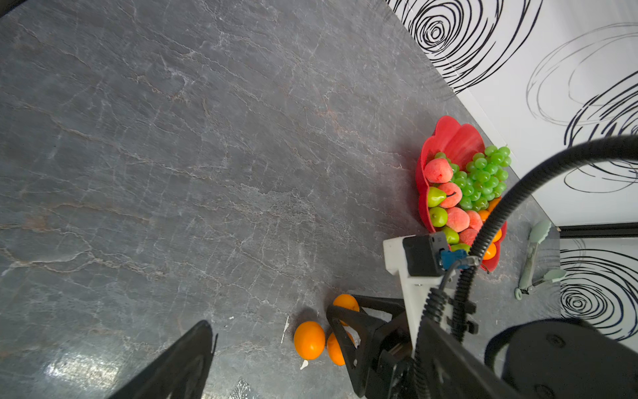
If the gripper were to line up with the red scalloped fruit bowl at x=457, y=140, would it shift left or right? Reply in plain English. Relative to the gripper, the red scalloped fruit bowl at x=457, y=140 is on the right.
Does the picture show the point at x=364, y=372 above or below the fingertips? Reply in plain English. The point at x=364, y=372 appears below the fingertips in the picture.
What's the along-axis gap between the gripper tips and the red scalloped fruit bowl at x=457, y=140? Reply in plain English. Along the tool axis, the red scalloped fruit bowl at x=457, y=140 sits beyond the tool tip by 36.2 centimeters.
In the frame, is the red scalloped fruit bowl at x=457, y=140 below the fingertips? No.
